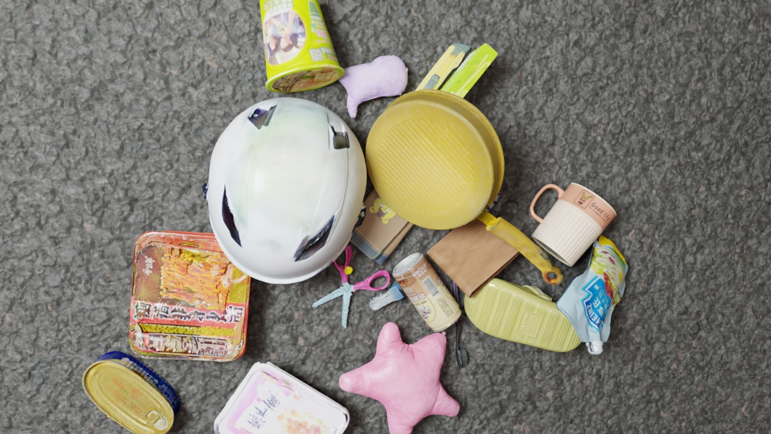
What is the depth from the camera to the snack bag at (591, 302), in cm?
84.6
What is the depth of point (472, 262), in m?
0.845
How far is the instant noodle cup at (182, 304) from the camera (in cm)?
80.7
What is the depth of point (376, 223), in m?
0.839
